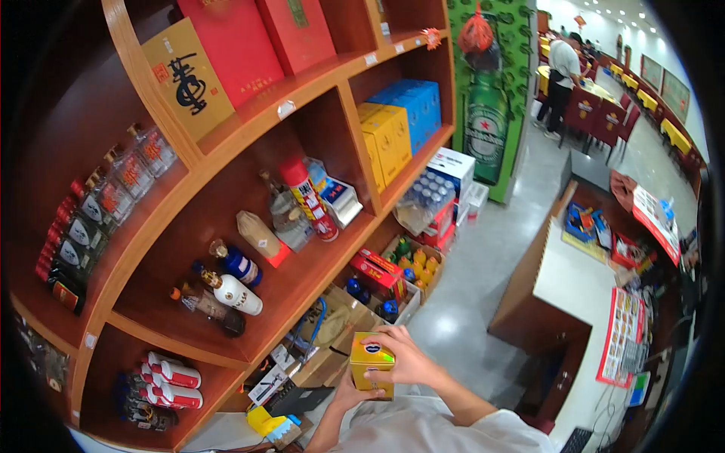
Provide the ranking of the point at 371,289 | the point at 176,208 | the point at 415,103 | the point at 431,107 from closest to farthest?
the point at 176,208 < the point at 415,103 < the point at 431,107 < the point at 371,289

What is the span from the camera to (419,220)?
122.9 centimetres

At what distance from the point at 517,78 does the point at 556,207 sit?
0.801m

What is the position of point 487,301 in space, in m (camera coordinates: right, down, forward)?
(0.915, 0.553, 1.431)

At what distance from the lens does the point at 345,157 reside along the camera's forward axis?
632mm

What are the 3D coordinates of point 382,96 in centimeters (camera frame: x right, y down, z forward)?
(8.9, -51.6, 84.3)

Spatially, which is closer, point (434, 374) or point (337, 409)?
point (434, 374)

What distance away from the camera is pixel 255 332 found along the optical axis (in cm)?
60.5

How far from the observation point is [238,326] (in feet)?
1.925

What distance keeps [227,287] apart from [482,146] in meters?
1.836

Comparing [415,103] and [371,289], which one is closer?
[415,103]

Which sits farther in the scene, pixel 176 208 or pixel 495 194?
pixel 495 194

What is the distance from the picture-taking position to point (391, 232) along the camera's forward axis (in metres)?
1.612

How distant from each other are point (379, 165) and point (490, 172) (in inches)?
52.50

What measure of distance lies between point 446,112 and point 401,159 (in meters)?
0.387

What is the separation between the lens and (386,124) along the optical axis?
2.287 feet

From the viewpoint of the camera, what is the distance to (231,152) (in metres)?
0.311

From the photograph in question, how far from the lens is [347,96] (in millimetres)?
451

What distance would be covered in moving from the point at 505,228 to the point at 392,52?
1.701m

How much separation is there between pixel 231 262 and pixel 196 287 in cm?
14.7

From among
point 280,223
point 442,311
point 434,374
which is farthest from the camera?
point 442,311

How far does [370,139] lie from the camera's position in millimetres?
665

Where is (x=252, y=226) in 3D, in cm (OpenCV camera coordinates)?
(-30.7, 0.8, 61.5)
